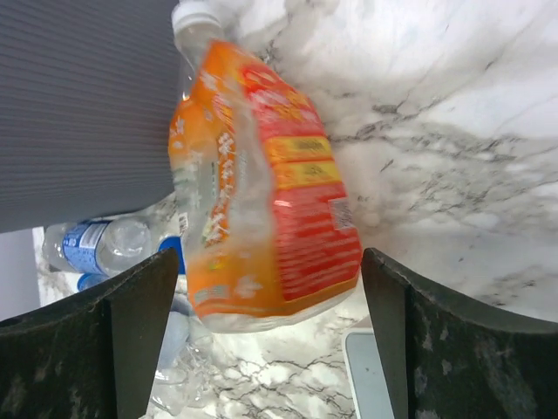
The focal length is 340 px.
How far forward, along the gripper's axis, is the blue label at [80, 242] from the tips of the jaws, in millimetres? 105
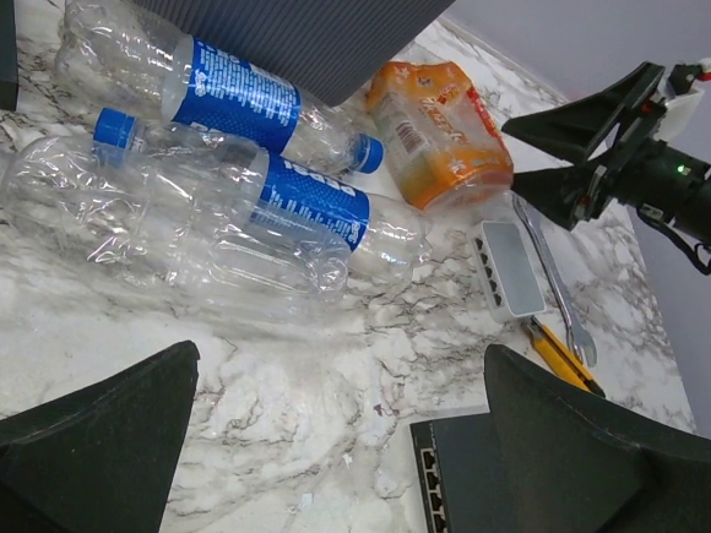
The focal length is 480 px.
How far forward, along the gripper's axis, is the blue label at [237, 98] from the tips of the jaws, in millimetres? 214
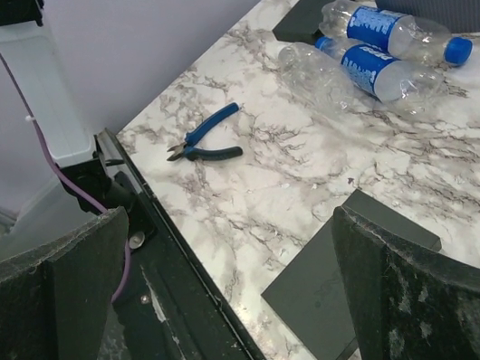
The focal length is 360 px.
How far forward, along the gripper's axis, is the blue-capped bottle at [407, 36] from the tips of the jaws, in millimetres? 357
